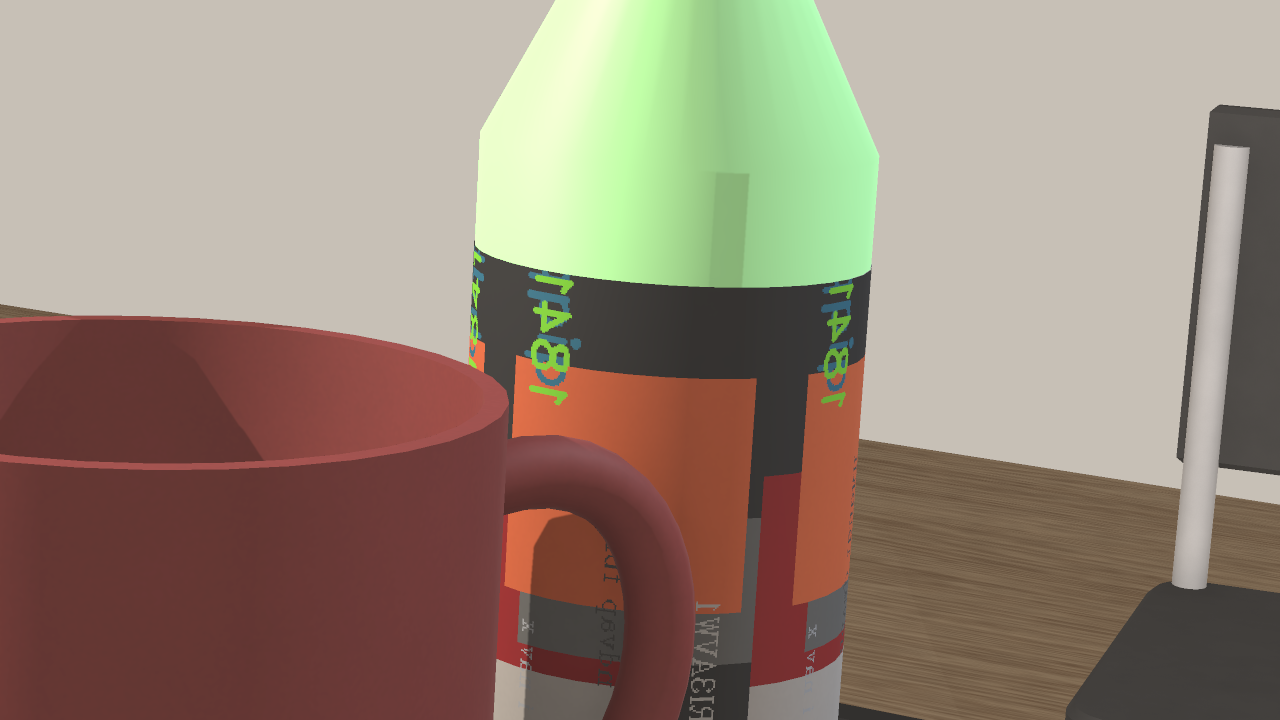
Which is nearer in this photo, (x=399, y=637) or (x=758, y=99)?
(x=399, y=637)

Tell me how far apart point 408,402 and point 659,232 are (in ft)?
0.139

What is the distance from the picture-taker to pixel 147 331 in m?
0.392

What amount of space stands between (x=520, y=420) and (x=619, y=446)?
16 mm

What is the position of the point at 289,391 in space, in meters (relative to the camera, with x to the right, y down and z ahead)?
(-0.048, 0.004, 0.392)

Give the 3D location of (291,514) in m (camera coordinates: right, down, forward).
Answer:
(-0.038, 0.017, 0.315)

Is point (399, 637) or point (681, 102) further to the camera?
point (681, 102)

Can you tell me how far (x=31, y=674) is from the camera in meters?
0.312

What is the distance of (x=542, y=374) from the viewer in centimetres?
40.2

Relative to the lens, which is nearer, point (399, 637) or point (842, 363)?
point (399, 637)

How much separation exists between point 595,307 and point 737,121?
32 millimetres

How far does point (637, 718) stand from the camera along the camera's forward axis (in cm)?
39.4

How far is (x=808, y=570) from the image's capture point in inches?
16.21

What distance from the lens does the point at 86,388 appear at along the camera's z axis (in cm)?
39.2

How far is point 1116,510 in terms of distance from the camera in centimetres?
451.6

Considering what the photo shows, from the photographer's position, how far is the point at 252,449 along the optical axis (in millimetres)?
395

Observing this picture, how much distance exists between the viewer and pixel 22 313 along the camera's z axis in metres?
5.598

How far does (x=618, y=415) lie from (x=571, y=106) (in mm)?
44

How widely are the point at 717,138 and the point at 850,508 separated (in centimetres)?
6.4

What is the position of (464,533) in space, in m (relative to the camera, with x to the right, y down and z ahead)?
(-0.021, 0.021, 0.337)
